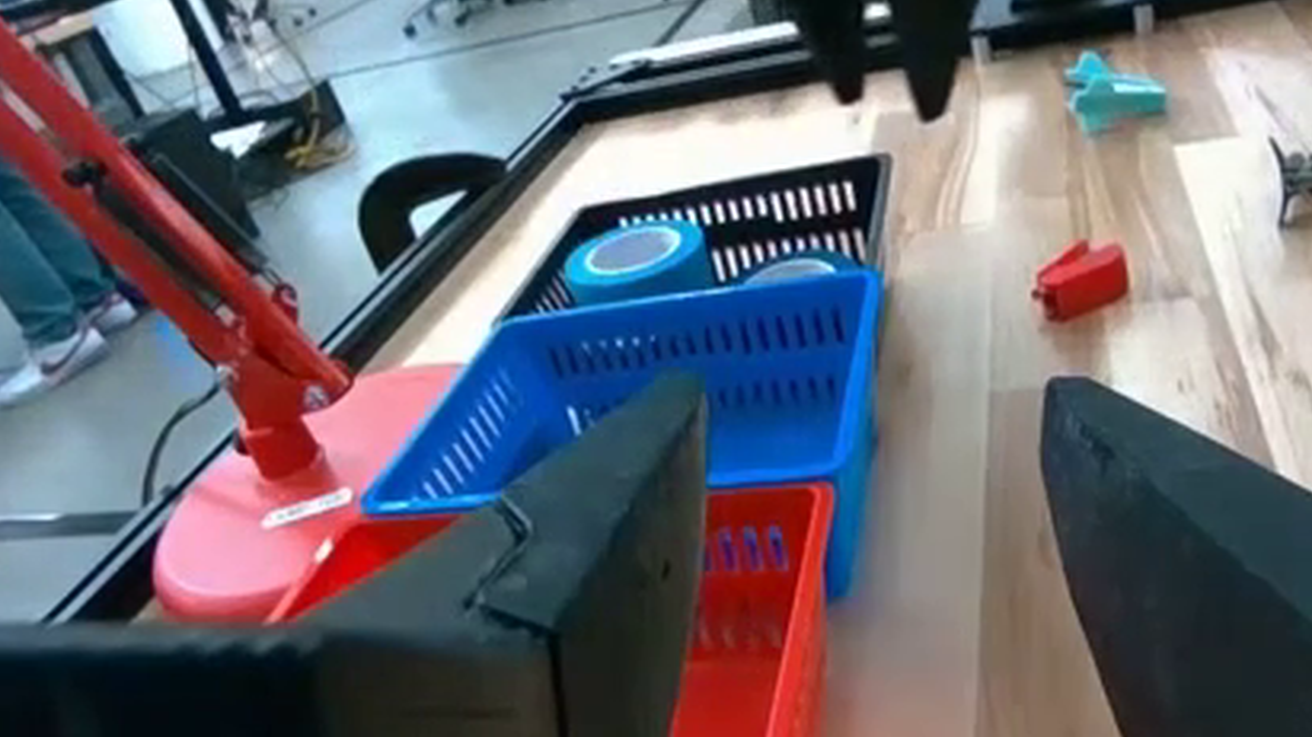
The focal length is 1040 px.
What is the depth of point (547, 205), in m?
0.696
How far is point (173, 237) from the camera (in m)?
0.360
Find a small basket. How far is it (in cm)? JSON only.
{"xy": [799, 208], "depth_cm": 48.6}
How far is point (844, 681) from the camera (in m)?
0.296
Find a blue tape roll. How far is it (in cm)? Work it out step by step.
Location: (643, 263)
Edge pixels: (565, 271), (707, 251)
Size in pixels = √((707 − 565)² + (271 − 251)²) = 143 px
Real size ≈ 6.4 cm
Distance = focal length × real size ÷ size in pixels = 1040 × 6.4 ÷ 143 = 46.5 cm
